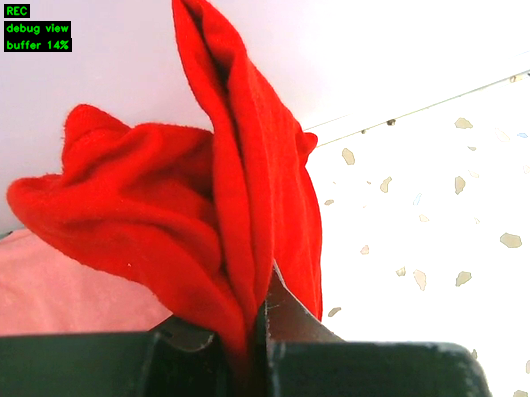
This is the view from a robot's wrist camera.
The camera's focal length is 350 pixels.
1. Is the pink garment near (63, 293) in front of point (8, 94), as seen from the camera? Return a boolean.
false
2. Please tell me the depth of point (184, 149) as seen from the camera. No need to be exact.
approximately 0.08 m
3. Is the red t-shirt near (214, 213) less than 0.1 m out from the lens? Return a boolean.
true
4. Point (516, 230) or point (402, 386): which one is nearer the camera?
point (402, 386)
